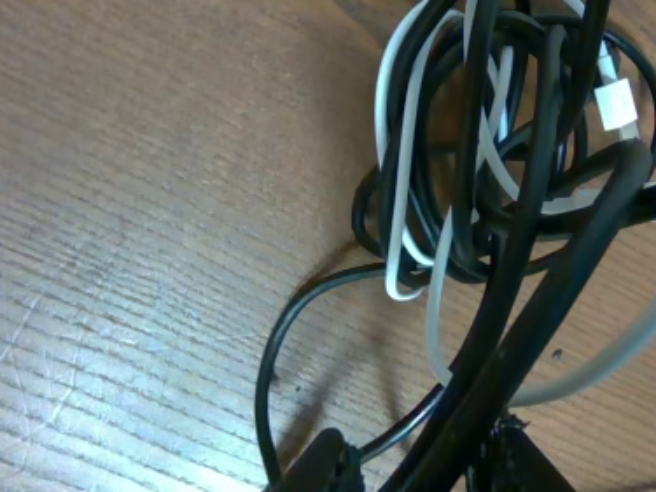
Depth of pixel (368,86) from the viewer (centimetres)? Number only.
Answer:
20.3
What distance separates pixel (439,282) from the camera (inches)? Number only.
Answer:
7.4
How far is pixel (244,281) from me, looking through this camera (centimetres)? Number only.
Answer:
20.7
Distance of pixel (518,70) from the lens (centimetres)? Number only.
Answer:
18.5
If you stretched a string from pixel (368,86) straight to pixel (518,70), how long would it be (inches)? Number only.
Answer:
2.1
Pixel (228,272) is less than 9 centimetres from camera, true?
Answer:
Nope.
